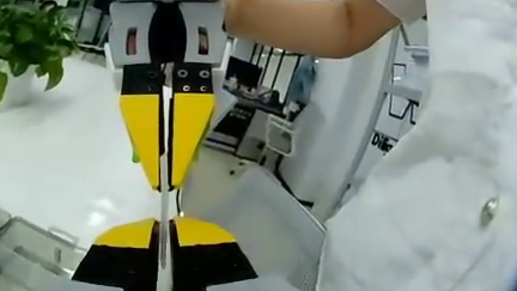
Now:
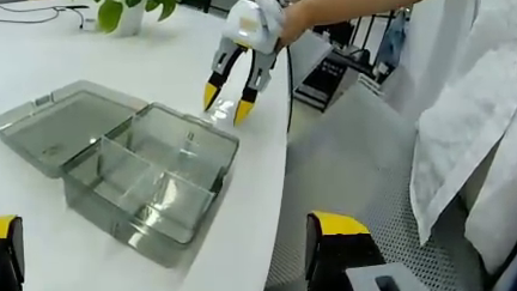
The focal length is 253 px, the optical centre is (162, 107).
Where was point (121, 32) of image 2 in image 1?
[9, 102]
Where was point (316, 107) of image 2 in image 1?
[226, 150]
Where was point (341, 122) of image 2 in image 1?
[235, 215]
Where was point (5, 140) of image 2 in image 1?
out of view
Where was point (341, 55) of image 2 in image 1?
[249, 99]
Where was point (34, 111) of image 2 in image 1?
out of view
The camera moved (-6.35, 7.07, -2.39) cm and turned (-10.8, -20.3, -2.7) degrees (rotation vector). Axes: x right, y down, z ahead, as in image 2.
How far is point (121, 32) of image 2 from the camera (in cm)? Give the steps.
Same point in image 1: (9, 102)
Lens distortion: too large to triangulate
Estimated depth ≈ 69.4 cm
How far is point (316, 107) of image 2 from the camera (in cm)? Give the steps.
Same point in image 1: (226, 150)
Lens distortion: too large to triangulate
Estimated depth ≈ 256.5 cm
